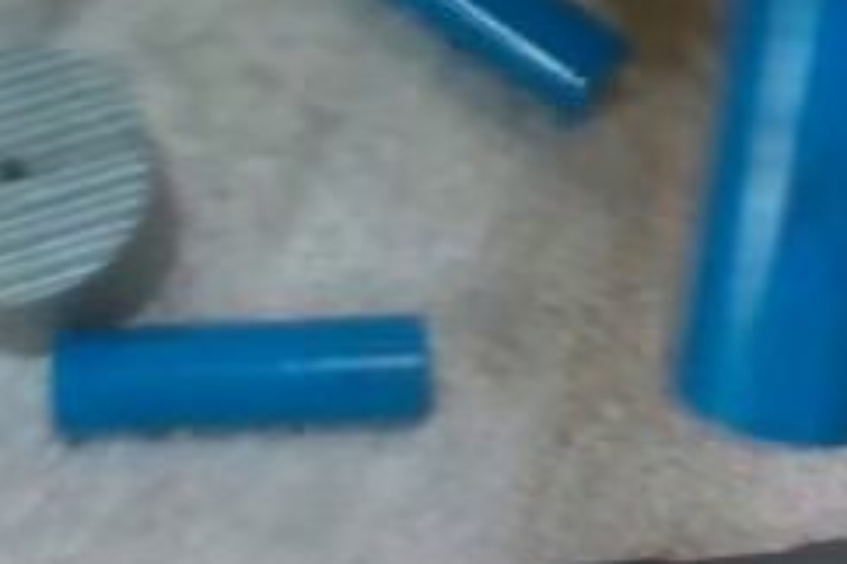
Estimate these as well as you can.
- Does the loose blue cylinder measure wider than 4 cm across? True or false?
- False
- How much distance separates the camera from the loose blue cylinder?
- ~36 cm
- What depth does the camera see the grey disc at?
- ~36 cm
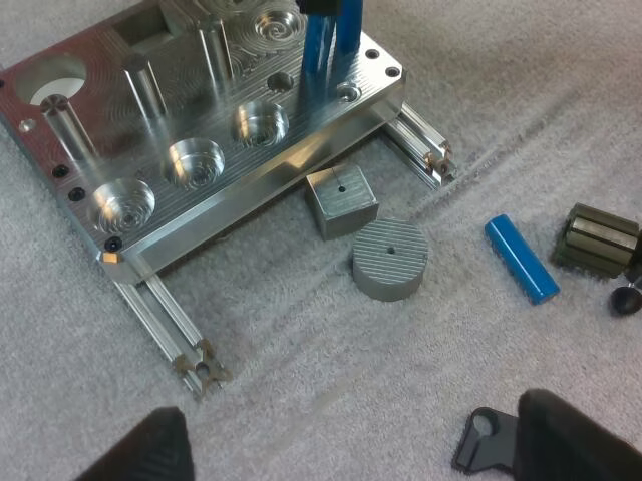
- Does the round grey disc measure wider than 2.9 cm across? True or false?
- True
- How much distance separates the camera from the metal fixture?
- ~41 cm
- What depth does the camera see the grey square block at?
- ~42 cm
